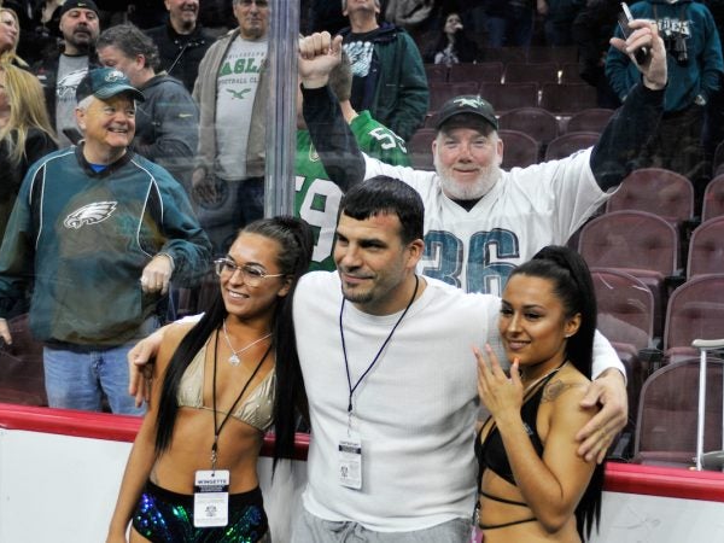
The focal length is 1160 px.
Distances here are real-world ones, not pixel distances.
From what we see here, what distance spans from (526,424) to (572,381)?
0.44ft

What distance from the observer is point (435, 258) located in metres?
3.33

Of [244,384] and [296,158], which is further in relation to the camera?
[296,158]

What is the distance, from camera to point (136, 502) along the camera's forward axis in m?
2.91

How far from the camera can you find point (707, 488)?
273cm

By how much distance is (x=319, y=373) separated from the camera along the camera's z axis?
2.73 metres

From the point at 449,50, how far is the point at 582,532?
1736 millimetres

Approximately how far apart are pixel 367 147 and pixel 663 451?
1265 millimetres

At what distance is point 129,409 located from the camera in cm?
356

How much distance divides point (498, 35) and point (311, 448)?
1695mm

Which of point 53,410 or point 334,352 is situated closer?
point 334,352

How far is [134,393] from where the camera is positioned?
2953 millimetres

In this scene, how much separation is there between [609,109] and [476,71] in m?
0.60

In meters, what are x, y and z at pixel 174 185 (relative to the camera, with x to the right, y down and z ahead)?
(-0.60, -0.28, 3.75)

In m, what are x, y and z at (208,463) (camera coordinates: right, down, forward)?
(-0.38, 0.47, 2.86)

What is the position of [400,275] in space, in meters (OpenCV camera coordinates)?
(0.09, 0.01, 2.62)

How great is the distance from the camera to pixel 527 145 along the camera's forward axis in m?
3.52

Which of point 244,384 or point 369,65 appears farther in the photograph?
point 369,65

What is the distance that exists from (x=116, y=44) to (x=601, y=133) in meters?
1.65

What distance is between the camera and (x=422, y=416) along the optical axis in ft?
8.51

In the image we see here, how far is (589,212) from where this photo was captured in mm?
3323
